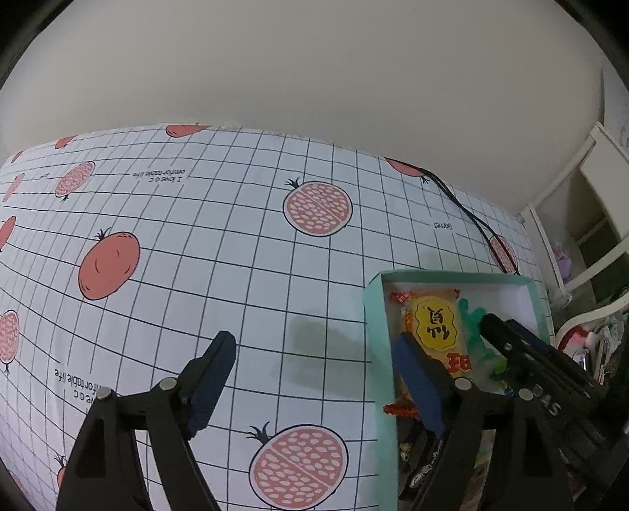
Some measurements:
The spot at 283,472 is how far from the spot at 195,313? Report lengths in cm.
About 12.4 cm.
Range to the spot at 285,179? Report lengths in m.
The depth is 0.231 m.
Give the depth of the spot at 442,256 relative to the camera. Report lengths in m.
The depth is 0.224 m.
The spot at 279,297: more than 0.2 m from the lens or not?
No.
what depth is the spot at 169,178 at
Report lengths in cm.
Close to 20.7 cm.
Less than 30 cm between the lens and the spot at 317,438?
Yes.
